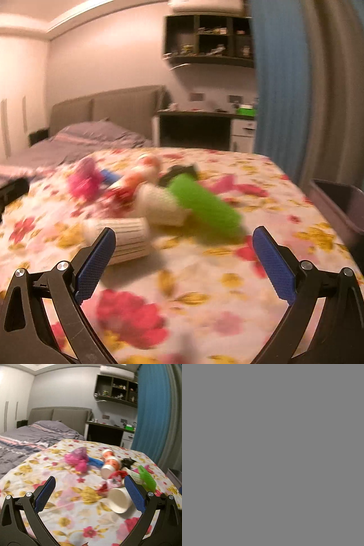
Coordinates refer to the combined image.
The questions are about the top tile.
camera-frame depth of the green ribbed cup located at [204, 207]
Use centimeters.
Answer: I'd estimate 23.3 cm.
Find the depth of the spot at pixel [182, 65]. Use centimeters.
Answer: Looks like 146.4 cm.
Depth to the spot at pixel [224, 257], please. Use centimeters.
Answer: The depth is 21.4 cm.
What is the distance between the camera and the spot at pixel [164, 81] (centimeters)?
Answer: Roughly 183.2 cm from the viewpoint.
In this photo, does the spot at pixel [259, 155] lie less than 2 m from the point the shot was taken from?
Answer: Yes
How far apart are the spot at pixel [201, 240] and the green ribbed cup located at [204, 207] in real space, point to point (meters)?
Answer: Roughly 0.054 m in a straight line.
